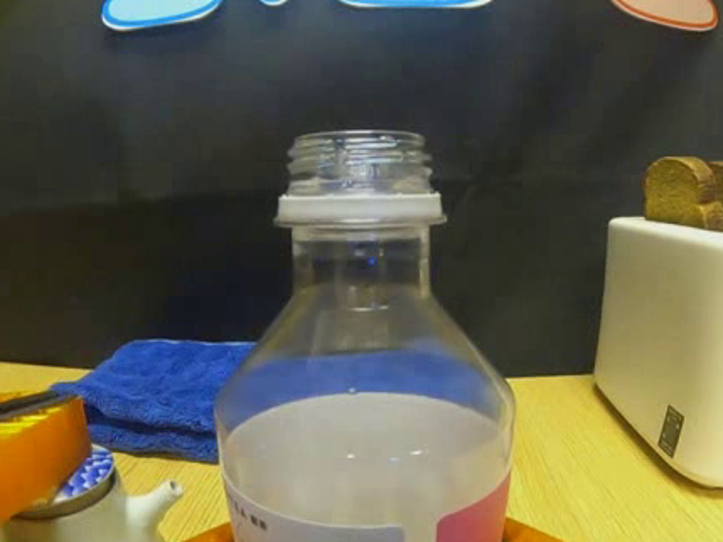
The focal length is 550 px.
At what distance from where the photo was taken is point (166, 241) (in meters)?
0.442

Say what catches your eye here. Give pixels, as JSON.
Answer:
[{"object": "clear water bottle", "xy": [366, 468]}]

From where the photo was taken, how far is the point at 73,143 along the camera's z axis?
0.424 meters

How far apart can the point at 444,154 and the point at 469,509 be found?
38.4 cm

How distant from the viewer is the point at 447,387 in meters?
0.091

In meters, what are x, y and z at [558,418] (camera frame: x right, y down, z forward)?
(0.150, 0.126, 0.376)

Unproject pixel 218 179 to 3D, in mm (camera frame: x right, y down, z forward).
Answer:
(-119, -87, 431)

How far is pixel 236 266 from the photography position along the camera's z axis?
446 mm

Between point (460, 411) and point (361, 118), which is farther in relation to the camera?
point (361, 118)

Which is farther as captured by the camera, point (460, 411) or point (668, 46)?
point (668, 46)

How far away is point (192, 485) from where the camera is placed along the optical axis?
27.6 cm

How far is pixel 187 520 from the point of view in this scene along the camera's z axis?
241 mm

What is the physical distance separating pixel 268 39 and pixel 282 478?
0.423 m

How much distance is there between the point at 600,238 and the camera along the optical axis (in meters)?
0.448

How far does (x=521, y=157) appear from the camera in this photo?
1.429 ft

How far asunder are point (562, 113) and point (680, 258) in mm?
213

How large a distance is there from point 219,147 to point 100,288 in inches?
7.17
